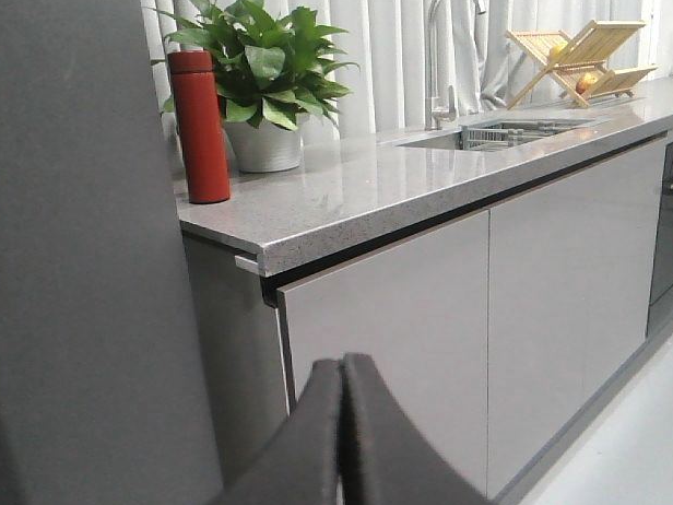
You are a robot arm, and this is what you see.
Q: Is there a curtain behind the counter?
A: Yes, a pale curtain hangs behind the counter.
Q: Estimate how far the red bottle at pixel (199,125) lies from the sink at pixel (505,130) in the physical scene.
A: roughly 0.993 metres
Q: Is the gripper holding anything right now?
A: No, the gripper isn't holding or touching anything.
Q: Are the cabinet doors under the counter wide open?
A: No, they're closed.
